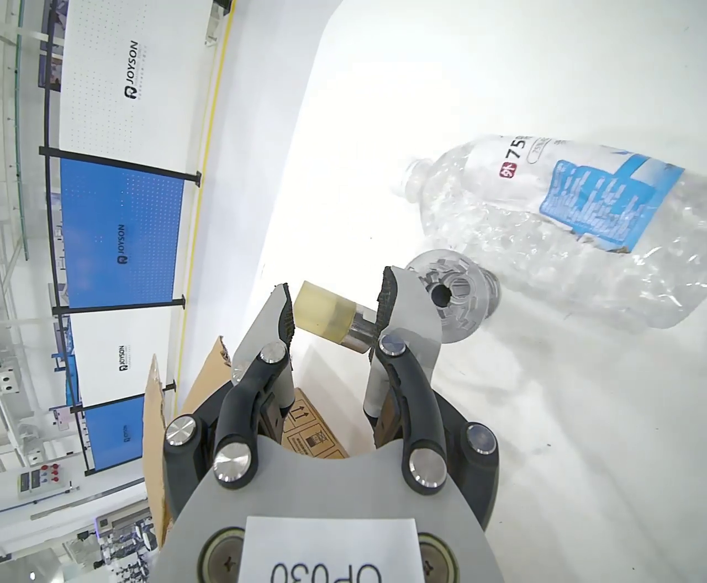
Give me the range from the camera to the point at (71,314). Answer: Approximately 240.6 centimeters.
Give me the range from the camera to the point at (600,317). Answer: Approximately 13.7 centimeters.
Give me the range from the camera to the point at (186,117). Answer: Approximately 224.9 centimeters.
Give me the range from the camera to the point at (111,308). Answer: Approximately 259.7 centimeters.
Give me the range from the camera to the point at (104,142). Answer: Approximately 198.1 centimeters.
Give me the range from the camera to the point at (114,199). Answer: Approximately 219.8 centimeters.
